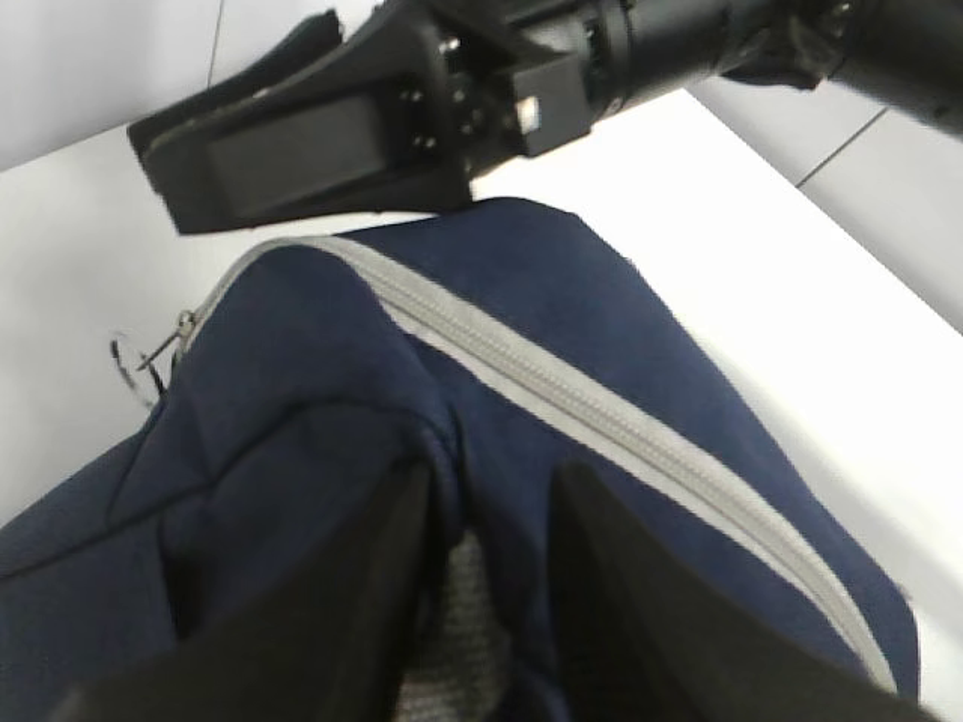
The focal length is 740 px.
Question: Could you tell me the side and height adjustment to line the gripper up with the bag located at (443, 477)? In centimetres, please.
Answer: 0.8 cm to the left, then 1.4 cm up

